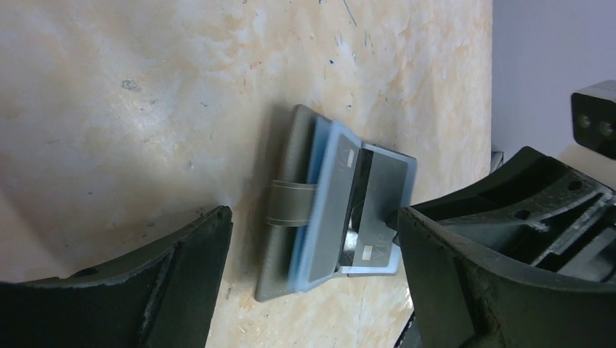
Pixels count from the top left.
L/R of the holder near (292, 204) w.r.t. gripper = left
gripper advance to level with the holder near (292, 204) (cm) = 1
